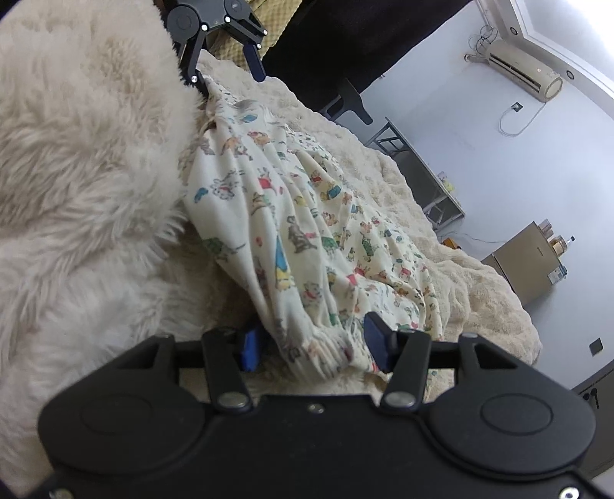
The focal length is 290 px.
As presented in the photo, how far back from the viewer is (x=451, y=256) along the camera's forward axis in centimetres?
81.3

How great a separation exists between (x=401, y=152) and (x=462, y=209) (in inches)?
30.00

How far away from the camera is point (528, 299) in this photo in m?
1.227

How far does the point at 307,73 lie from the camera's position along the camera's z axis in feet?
6.187

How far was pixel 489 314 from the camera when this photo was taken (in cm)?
59.7

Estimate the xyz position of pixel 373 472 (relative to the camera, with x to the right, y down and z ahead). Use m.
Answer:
(0.010, 0.039, 0.038)

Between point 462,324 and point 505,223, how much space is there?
161.5 centimetres

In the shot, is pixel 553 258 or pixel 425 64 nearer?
pixel 553 258

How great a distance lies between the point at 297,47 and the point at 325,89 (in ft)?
1.527

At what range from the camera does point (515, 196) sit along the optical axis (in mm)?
1725

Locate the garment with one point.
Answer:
(307,230)

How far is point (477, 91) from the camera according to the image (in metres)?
2.116

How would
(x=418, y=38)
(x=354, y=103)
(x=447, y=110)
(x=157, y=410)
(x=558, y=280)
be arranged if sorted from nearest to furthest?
(x=157, y=410)
(x=558, y=280)
(x=354, y=103)
(x=418, y=38)
(x=447, y=110)

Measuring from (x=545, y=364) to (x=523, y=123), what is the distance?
1893 mm

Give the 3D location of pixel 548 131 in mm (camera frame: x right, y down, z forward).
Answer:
(1878, -972, 1577)

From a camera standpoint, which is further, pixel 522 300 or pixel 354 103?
pixel 354 103

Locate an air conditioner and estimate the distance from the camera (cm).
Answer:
[526, 69], 163.1 cm

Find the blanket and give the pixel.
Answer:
[77, 192]

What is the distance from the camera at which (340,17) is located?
5.185 feet

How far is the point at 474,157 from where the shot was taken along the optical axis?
2037mm
